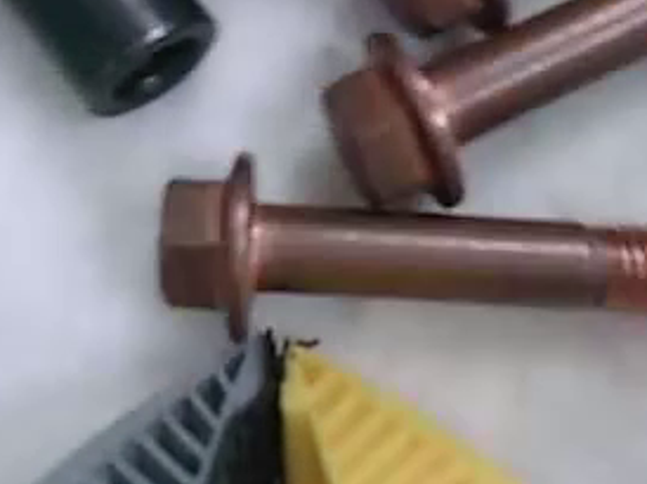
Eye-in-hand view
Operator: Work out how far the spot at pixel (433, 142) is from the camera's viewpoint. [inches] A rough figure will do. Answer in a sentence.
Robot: From the viewpoint of this photo, the spot at pixel (433, 142) is 6in away.
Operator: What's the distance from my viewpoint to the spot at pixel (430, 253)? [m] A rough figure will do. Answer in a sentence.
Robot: Measured from the camera, the spot at pixel (430, 253) is 0.15m away.
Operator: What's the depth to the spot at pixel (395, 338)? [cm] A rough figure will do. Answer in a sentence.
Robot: The spot at pixel (395, 338) appears at a camera distance of 16cm.
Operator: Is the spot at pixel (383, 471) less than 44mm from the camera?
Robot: No.
